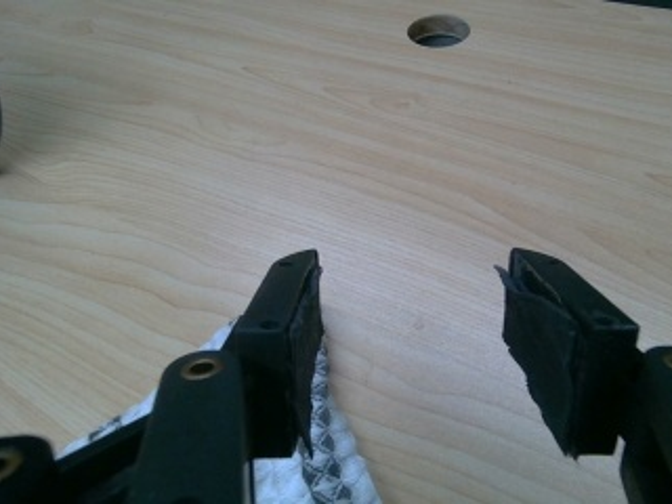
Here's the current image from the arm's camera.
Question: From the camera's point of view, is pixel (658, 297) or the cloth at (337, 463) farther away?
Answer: pixel (658, 297)

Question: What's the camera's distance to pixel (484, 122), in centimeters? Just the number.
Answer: 28.7

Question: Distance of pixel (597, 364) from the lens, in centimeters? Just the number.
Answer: 6.8

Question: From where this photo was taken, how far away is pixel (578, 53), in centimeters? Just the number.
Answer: 31.6

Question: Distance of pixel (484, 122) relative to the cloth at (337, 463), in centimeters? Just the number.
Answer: 22.1

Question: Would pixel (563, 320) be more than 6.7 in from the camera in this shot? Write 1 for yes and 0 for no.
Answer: 0

